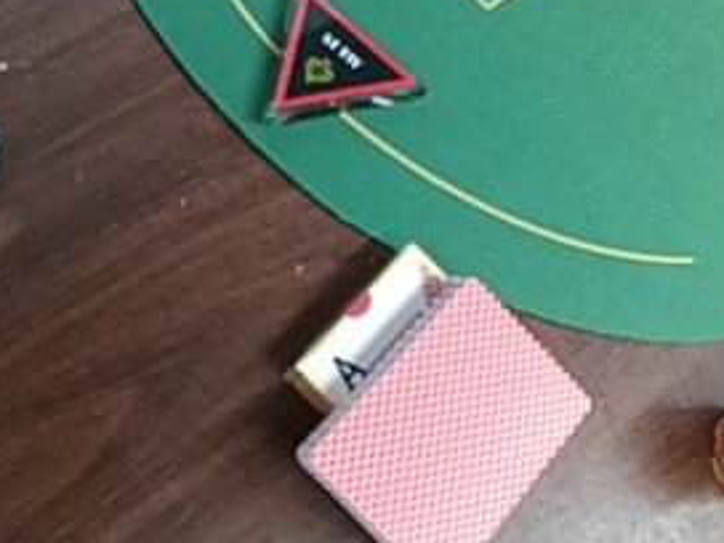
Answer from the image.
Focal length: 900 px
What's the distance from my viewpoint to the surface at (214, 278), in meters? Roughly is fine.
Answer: 0.32
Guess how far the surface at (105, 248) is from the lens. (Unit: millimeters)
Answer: 315
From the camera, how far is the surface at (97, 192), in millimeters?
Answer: 320
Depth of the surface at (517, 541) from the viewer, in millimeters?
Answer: 328
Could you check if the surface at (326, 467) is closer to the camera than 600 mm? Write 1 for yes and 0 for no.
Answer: 1
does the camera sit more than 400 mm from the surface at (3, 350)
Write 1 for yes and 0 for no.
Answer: 0
